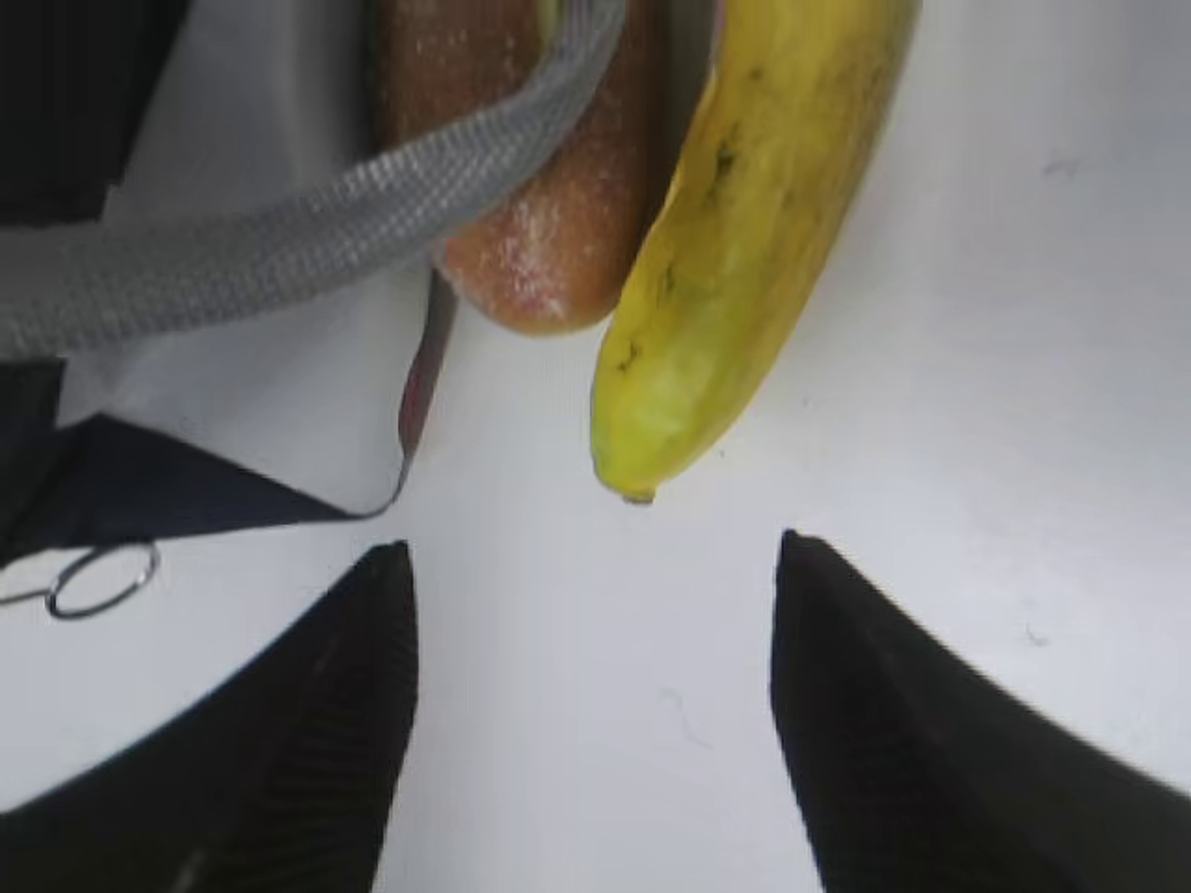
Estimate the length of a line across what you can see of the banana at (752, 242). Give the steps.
True span ~ 3.7 cm
Endpoints: (661, 211), (823, 267)
Apparent span = sqrt((823 - 661)**2 + (267 - 211)**2) = 171 px
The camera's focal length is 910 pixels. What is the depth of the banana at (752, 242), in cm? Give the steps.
Depth = focal length * true span / apparent span = 910 * 3.7 / 171 = 19.7 cm
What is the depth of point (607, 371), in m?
0.21
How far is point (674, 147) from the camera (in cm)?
20.2
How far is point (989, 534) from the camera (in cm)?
20.5
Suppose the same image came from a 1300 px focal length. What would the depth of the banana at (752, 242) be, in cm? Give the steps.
Depth = focal length * true span / apparent span = 1300 * 3.7 / 171 = 28.1 cm
